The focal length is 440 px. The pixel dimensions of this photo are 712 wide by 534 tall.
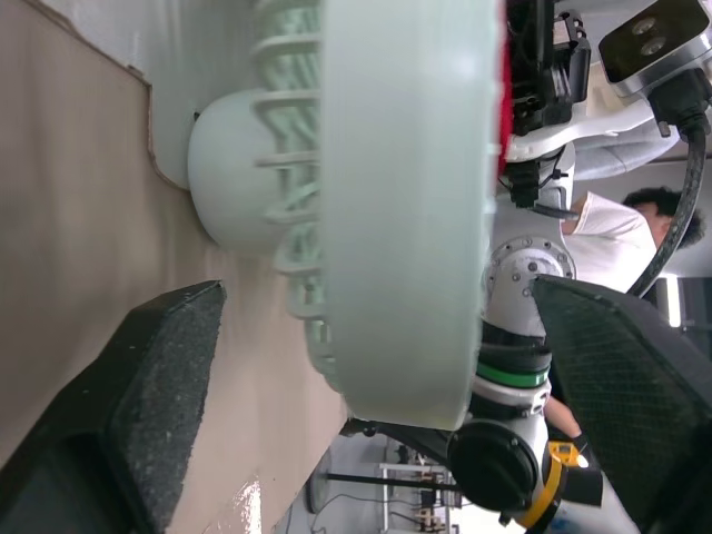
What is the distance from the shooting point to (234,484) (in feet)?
0.461

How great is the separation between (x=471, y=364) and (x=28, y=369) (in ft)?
0.236

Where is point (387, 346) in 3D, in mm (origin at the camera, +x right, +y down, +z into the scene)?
(5, 12, 67)

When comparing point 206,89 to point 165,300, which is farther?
point 206,89

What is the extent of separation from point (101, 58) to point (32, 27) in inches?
0.59

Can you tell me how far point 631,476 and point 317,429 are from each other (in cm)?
17.8

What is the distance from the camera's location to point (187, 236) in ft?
0.379

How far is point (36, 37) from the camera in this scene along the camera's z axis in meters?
0.075

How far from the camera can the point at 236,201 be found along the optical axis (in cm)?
11.8

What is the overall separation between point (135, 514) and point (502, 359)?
0.803 ft

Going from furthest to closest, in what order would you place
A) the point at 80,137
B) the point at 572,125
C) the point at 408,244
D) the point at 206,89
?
the point at 572,125 > the point at 206,89 > the point at 80,137 > the point at 408,244

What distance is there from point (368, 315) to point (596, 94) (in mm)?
183

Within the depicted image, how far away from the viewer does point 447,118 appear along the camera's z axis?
0.057 metres

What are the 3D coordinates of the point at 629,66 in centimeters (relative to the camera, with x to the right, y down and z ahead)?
(11.5, -8.5, 18.5)

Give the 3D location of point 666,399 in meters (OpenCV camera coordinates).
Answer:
(0.043, 0.019, 0.061)

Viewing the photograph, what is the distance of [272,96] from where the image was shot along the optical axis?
0.076 metres

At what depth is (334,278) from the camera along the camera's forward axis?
6.4 centimetres

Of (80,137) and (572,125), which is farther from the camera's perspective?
(572,125)

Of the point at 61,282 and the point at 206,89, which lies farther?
the point at 206,89

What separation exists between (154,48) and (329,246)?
0.250 ft

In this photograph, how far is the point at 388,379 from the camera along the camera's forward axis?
0.072 meters

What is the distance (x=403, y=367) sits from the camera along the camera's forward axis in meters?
0.069

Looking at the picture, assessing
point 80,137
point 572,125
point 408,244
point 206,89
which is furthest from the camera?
point 572,125
